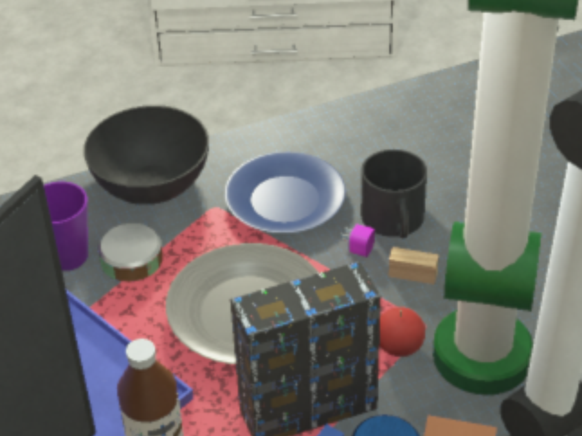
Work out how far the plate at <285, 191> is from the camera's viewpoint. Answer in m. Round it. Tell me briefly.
I'd say 1.8 metres.
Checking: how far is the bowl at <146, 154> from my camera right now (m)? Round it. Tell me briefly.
Estimated at 1.8 metres.
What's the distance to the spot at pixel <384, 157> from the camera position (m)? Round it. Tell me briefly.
That's 1.7 metres.
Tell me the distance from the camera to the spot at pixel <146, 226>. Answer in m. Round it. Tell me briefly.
Its depth is about 1.7 metres.
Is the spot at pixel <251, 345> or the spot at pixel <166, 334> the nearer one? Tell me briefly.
Looks like the spot at pixel <251, 345>.
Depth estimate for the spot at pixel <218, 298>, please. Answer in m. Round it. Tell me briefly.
Roughly 1.6 metres from the viewpoint.
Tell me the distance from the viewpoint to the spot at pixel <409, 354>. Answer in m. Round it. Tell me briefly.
The depth is 1.5 metres.
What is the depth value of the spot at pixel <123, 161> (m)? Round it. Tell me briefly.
The spot at pixel <123, 161> sits about 1.8 metres away.
